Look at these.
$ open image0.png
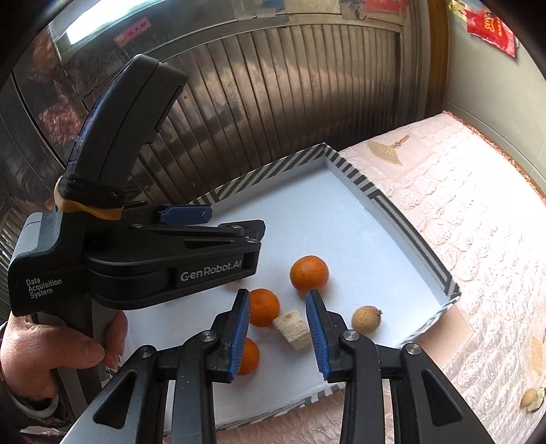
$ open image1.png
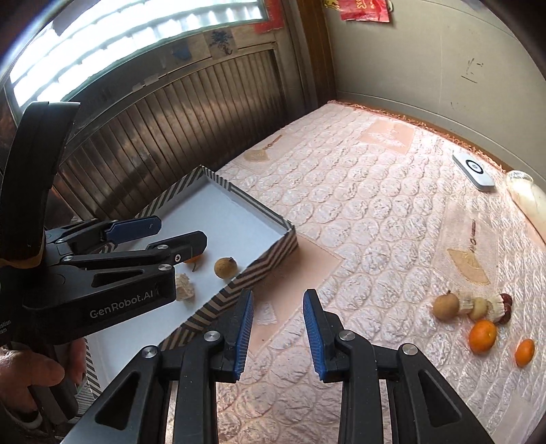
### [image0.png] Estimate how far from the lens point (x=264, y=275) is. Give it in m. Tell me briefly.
It's 0.201 m away.

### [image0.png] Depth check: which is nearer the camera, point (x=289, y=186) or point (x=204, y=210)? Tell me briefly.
Point (x=204, y=210) is the nearer one.

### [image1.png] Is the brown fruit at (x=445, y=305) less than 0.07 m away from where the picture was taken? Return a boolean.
False

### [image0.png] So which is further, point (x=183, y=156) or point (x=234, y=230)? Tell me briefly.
My answer is point (x=183, y=156).

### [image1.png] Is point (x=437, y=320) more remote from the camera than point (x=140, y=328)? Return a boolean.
False

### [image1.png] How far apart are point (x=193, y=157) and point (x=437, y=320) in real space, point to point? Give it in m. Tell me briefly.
Best guess: 0.532 m.

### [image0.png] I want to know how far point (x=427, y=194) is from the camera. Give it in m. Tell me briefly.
It's 0.211 m away.

